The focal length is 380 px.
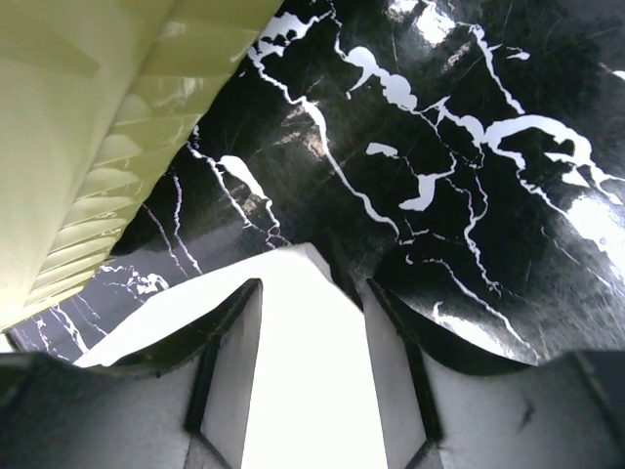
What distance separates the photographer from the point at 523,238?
0.12 m

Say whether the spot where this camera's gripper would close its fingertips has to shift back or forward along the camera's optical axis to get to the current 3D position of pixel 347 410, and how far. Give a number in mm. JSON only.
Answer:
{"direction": "forward", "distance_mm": 34}

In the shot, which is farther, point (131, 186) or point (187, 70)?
point (131, 186)

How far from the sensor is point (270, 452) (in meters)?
0.23

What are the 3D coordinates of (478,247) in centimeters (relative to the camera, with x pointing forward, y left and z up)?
(12.8, -5.4, -0.3)

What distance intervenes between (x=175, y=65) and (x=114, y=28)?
24 millimetres

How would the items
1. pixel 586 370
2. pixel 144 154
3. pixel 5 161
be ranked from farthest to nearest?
pixel 144 154
pixel 5 161
pixel 586 370

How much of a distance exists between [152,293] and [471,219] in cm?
18.7

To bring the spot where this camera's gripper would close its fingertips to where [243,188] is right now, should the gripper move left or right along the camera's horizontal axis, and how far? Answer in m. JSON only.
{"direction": "left", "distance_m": 0.030}

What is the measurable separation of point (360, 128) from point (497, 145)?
0.146 ft

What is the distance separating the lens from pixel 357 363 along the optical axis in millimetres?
171

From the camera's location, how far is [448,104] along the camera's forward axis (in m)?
0.12

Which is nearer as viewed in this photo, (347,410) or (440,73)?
(440,73)

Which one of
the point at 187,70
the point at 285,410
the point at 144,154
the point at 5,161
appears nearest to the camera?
the point at 5,161

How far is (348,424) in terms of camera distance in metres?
0.19

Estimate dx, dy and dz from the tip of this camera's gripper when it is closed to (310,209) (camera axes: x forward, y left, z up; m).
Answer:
(0.006, 0.001, 0.031)

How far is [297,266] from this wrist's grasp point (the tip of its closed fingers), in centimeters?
1.9

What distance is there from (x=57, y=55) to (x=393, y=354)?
0.09 metres

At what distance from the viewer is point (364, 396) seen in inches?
6.91

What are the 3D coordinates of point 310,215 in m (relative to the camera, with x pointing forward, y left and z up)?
(0.156, 0.003, 0.009)

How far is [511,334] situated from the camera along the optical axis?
0.13m

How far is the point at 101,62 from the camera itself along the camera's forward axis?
0.244 ft

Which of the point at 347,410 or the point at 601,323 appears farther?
the point at 347,410

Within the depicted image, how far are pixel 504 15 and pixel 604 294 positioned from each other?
0.283ft

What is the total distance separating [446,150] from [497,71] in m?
0.03

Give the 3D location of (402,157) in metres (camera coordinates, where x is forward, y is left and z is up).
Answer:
(0.130, -0.029, 0.027)

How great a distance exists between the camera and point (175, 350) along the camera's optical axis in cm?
8.1
